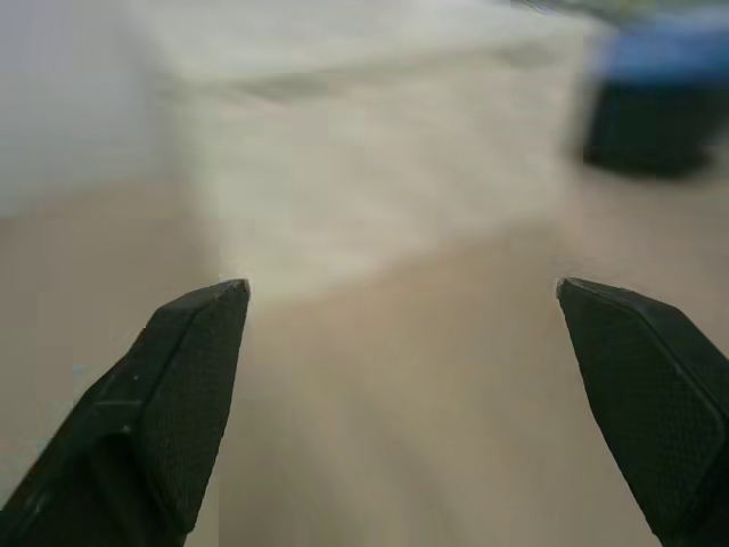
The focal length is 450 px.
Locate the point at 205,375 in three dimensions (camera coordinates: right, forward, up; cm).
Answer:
(-2.7, 7.5, -1.7)

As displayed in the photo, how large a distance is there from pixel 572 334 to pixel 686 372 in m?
0.04

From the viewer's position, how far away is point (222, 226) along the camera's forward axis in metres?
0.24

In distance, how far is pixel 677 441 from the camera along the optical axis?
0.06 meters

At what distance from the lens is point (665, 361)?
6.6 cm

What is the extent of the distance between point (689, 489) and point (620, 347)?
2.4 cm

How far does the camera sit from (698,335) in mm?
68

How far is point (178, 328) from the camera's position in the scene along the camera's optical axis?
0.228 feet

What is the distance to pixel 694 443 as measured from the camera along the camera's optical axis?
60mm

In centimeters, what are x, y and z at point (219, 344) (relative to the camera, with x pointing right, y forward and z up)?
(-2.7, 8.3, -1.3)

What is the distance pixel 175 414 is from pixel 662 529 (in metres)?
0.07

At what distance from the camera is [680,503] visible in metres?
0.06

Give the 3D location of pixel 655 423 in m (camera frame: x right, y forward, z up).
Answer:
(0.045, 0.068, -0.023)

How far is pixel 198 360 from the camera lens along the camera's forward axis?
72 millimetres

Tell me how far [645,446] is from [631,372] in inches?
0.46

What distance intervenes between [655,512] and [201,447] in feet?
0.24

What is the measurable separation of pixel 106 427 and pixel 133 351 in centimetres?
1.3

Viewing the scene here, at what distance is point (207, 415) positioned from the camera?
2.99 inches
